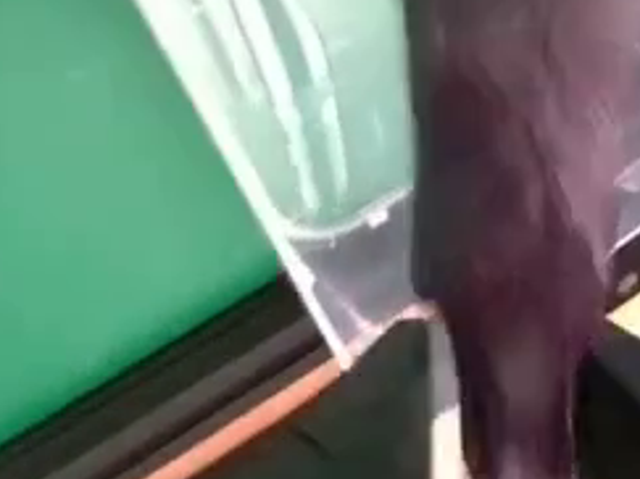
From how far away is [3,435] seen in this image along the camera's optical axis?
21.9 cm

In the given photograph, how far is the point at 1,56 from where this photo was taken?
0.168 m

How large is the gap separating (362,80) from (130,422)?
105 millimetres

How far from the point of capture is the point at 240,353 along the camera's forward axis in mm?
229

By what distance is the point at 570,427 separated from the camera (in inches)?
3.80

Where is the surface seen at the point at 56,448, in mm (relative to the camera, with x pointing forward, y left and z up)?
(221, 65, -52)

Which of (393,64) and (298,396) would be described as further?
(298,396)

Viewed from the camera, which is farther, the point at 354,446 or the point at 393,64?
the point at 393,64

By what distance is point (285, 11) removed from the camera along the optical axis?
0.188 meters

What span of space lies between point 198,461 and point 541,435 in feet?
0.510

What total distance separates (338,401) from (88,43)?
0.388 ft

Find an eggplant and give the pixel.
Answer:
(549, 88)

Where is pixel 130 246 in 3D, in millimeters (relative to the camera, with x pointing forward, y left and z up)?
(205, 44, -1)

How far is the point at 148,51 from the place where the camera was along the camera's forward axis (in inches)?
7.12

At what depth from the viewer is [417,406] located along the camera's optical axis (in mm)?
85

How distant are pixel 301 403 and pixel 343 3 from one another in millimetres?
112

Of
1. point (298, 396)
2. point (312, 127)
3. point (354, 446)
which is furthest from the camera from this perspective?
point (298, 396)

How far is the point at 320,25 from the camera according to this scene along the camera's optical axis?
193mm
